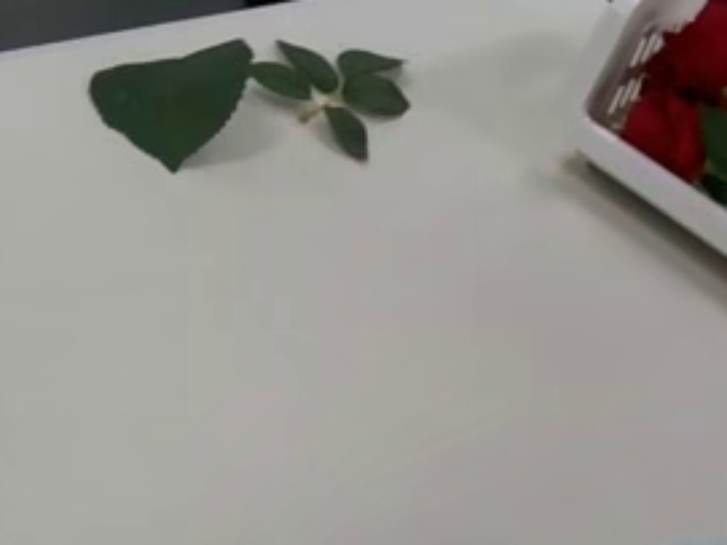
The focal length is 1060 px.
> Width of the rose at [663, 127] please. Use cm.
5.8
> Looking at this photo, what's the depth of the rose at [663, 127] in cm?
72.5
